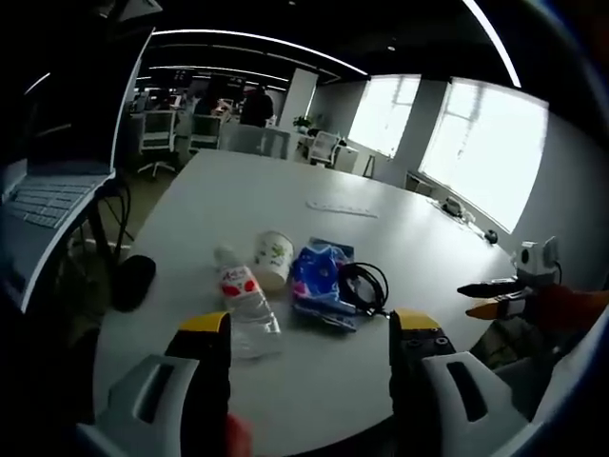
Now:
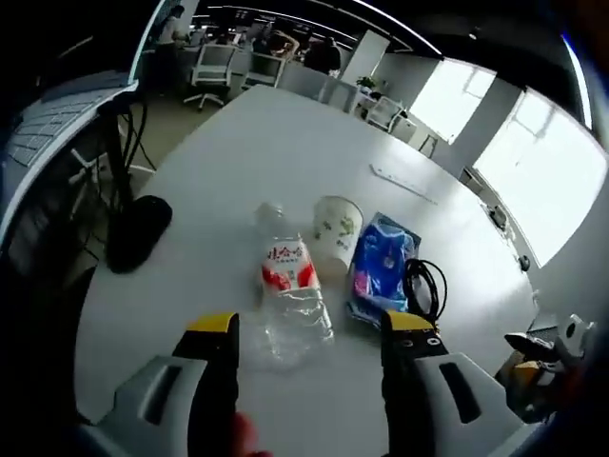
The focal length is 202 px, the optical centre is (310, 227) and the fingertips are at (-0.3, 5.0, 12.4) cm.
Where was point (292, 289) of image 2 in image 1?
[242, 296]
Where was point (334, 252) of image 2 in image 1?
[270, 269]
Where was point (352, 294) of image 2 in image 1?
[294, 298]
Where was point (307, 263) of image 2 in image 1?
[251, 278]
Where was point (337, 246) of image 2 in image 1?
[271, 264]
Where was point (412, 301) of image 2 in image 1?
[350, 295]
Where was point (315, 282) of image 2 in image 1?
[257, 288]
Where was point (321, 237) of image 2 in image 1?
[260, 261]
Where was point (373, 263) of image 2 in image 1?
[311, 274]
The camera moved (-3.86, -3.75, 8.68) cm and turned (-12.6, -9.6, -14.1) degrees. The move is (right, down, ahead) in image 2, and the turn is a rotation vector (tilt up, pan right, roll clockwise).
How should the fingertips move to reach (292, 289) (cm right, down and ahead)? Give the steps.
Same point in image 1: (242, 296)
Lens distortion: small
With the camera's turn undone = (242, 296) rotated by (12.6, 9.6, 14.1) degrees = (272, 235)
Parallax in y = 235 − 289 = -54 px
Pixels from centre = 235 − 227 = 8 px
Depth = (focal length × move down − pixels from centre × move ahead) / parallax = (202 × (-3.75) − 8 × 8.68) / (-54) = (-757.5 − 69.44) / (-54) = -826.94 / (-54) = 15.3 cm
Right of the camera ≈ -1.4 cm
Down from the camera ≈ 4.9 cm
From the fingertips = (right, down, depth) − fingertips = (-1.4, 4.9, 15.3) − (-0.3, 5.0, 12.4) = (-1.1, -0.1, 2.9) cm
Between the fingers? no
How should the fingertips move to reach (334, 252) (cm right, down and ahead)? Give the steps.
Same point in image 1: (270, 269)
Lens distortion: small
With the camera's turn undone = (270, 269) rotated by (12.6, 9.6, 14.1) degrees = (301, 217)
Parallax in y = 217 − 252 = -35 px
Pixels from centre = 217 − 227 = -10 px
Depth = (focal length × move down − pixels from centre × move ahead) / parallax = (202 × (-3.75) − (-10) × 8.68) / (-35) = (-757.5 − (-86.8)) / (-35) = -670.7 / (-35) = 19.2 cm
Right of the camera = (x − centre x) × depth / focal length = (334 − 310) × 19.2 / 202 = 2.3 cm
Down from the camera = (y − centre y) × depth / focal length = (252 − 227) × 19.2 / 202 = 2.4 cm
From the fingertips = (right, down, depth) − fingertips = (2.3, 2.4, 19.2) − (-0.3, 5.0, 12.4) = (2.6, -2.6, 6.8) cm
Between the fingers? no
